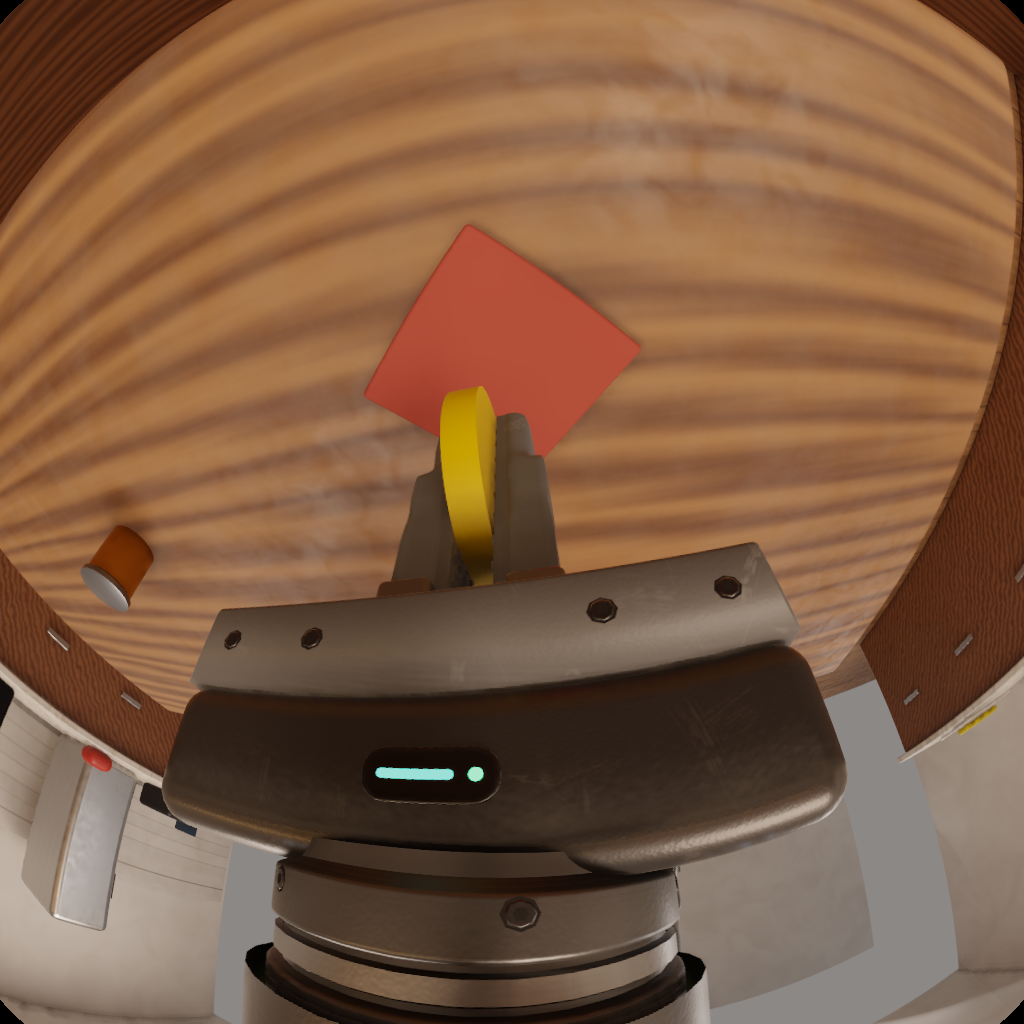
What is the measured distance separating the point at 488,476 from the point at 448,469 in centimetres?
1.3

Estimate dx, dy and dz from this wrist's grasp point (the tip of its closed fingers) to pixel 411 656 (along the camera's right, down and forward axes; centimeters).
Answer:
(-0.7, 4.8, -9.0)

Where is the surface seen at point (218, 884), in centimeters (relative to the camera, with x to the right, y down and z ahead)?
(-252.1, 319.9, 201.2)

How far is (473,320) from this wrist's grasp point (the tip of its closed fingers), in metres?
0.083

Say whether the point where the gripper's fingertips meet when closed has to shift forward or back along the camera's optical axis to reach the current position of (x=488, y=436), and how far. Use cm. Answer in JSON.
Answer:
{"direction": "back", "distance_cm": 3.2}

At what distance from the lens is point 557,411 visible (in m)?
0.230

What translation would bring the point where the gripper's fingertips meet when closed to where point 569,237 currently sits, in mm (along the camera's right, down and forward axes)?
(36, -105, 20)

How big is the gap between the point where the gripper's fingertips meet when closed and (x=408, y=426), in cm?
10.5

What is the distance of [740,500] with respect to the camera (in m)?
0.279

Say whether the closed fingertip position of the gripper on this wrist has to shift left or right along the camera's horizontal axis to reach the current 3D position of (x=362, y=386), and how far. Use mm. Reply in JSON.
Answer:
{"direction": "left", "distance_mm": 76}

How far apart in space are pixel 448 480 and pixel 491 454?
0.084 ft

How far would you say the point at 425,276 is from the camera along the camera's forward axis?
0.185 metres

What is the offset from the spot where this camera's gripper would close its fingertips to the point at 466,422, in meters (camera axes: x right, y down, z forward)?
(-0.003, 0.004, -0.050)

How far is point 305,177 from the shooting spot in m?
0.144

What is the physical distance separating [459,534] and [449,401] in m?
0.036

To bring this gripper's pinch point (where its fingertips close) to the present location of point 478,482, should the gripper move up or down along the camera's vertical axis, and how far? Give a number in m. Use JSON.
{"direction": "down", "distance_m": 0.019}

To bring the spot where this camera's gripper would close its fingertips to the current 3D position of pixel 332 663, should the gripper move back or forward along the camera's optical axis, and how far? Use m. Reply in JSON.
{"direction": "back", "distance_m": 0.089}

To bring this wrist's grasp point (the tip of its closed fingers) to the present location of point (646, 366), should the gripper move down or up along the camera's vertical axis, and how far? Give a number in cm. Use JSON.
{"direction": "up", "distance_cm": 5.4}

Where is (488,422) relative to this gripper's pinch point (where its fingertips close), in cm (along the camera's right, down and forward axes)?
(0.1, -0.1, -2.7)

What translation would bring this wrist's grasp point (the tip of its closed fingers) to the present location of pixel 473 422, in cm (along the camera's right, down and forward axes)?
(-0.1, 0.4, -5.0)
